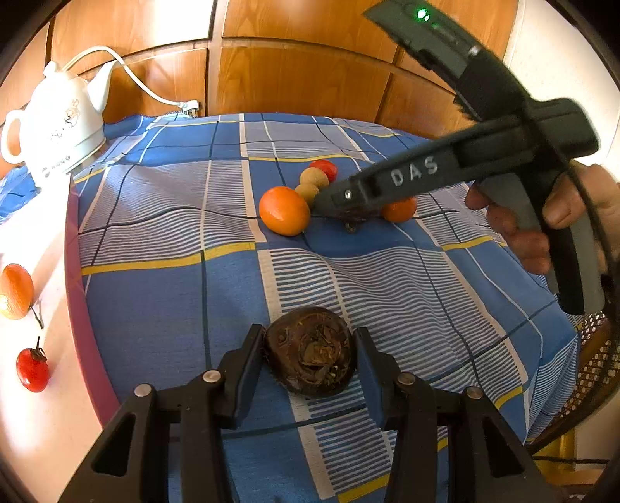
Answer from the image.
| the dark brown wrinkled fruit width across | 1.6 inches |
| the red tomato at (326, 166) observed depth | 9.1 inches |
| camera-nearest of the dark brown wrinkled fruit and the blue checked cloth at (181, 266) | The dark brown wrinkled fruit |
